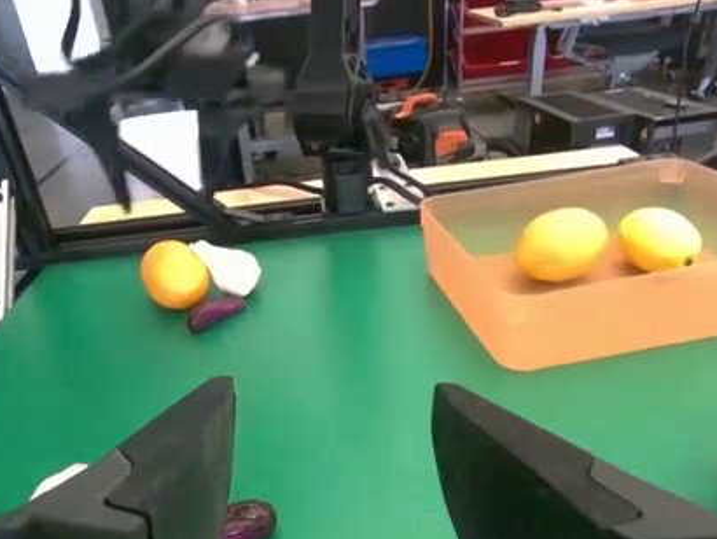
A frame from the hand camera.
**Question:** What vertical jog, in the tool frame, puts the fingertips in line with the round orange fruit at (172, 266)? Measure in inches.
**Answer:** Shift 4 inches down.

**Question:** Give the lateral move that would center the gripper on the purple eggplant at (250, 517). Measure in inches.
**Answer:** Left by 1 inch.

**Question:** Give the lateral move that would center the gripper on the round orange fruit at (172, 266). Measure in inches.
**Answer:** Left by 5 inches.

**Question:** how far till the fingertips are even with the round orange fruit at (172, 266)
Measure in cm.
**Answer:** 40 centimeters.

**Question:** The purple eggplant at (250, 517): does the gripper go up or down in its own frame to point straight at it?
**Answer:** Move the gripper down.

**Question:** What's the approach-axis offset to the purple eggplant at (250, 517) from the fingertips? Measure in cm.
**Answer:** 14 centimeters.

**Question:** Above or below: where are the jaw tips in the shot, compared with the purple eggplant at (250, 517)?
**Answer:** The jaw tips appear above the purple eggplant at (250, 517) in the shot.

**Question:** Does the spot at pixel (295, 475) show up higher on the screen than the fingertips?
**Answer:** No.

